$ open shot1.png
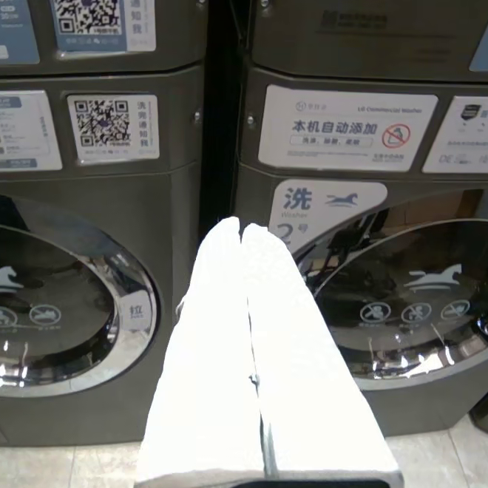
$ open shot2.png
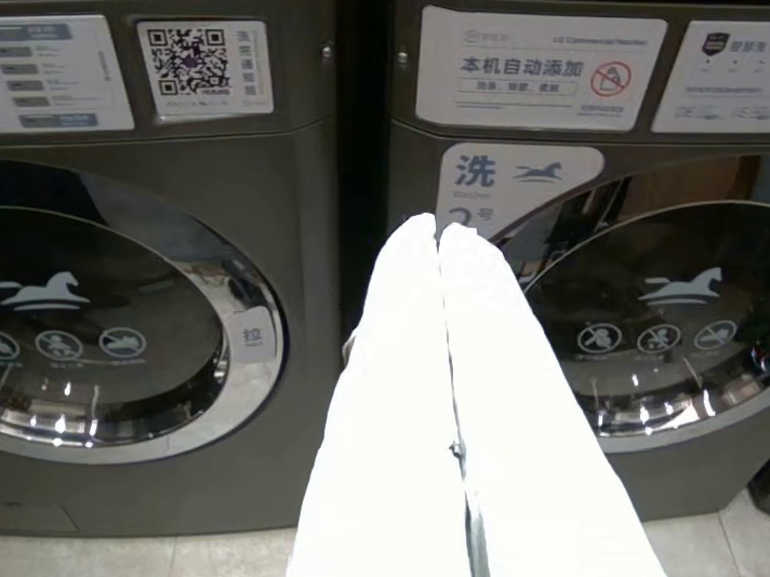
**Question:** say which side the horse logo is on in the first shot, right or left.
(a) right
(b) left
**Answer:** a

